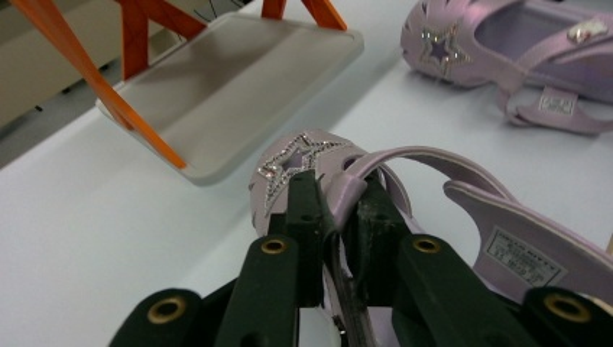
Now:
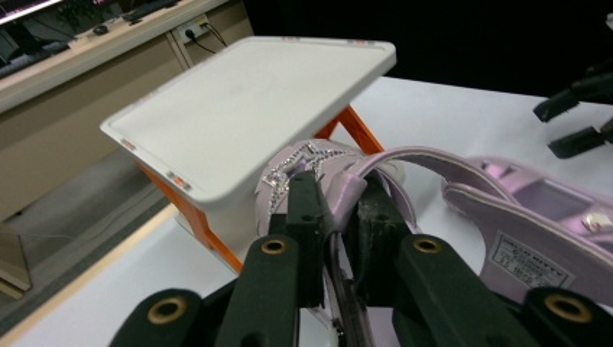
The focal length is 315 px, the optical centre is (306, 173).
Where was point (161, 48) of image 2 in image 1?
out of view
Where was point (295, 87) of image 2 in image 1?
out of view
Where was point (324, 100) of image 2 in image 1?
out of view
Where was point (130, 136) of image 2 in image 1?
out of view
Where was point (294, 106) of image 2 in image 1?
out of view
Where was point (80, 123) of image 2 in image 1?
[29, 47]
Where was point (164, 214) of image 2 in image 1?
[93, 110]
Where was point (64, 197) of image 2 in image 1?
[29, 138]
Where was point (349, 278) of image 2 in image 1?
on the gripper
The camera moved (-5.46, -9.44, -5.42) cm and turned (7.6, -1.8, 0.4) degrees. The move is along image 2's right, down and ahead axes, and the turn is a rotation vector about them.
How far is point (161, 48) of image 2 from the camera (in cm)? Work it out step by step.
In image 1: out of view, so can't triangulate
Estimated depth ~ 147.0 cm
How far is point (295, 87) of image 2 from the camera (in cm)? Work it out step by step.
In image 1: out of view, so can't triangulate
Estimated depth ~ 30.0 cm
